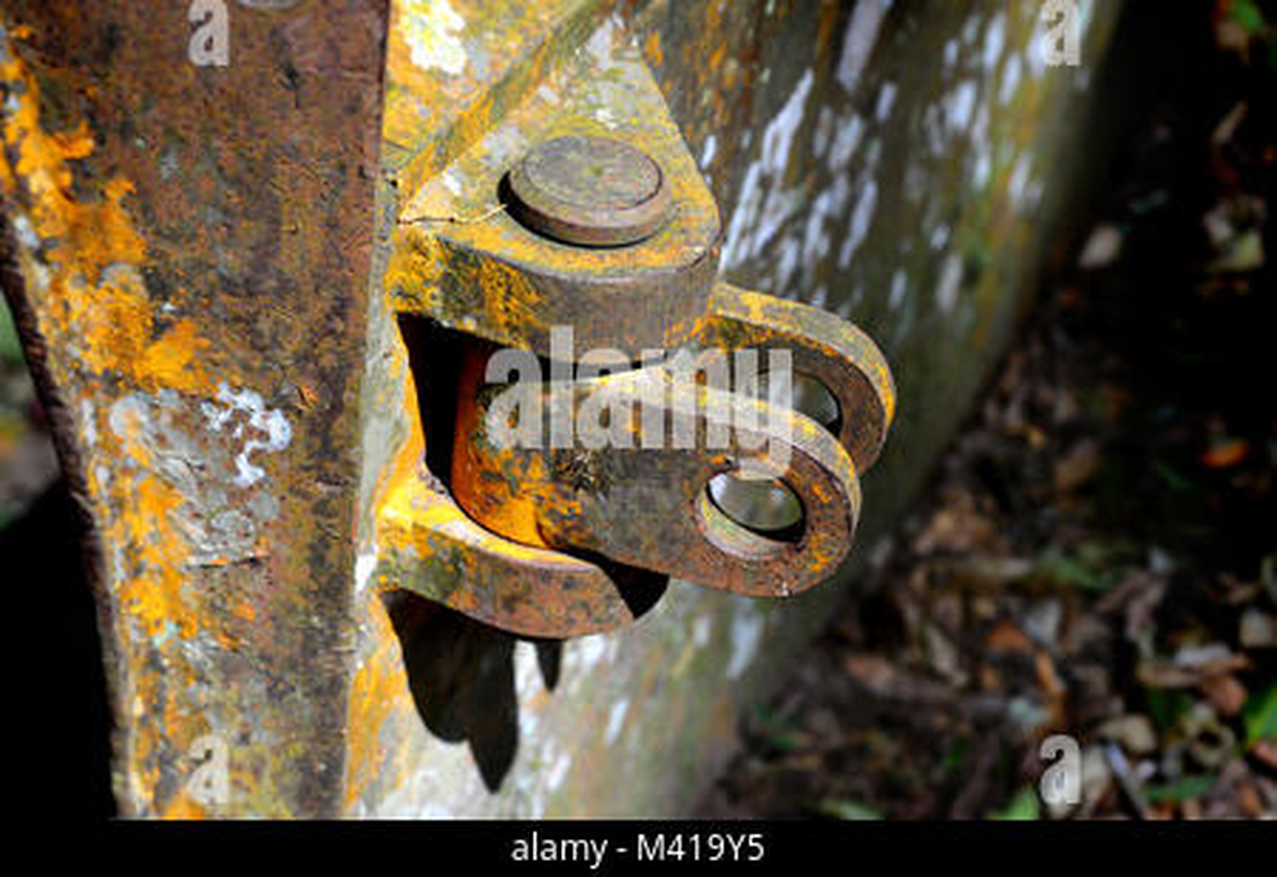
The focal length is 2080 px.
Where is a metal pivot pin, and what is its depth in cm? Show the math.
Position in the image: (588, 191)
Edges: (509, 183), (671, 202)
Span in pixels = sqrt((671 - 509)**2 + (202 - 183)**2) = 163 px
Real span ~ 6.5 cm
Depth = focal length * real span / span in pixels = 2080 * 6.5 / 163 = 82.9 cm
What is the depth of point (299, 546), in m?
0.879
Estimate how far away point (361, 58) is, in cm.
75.6
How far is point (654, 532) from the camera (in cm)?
89.4
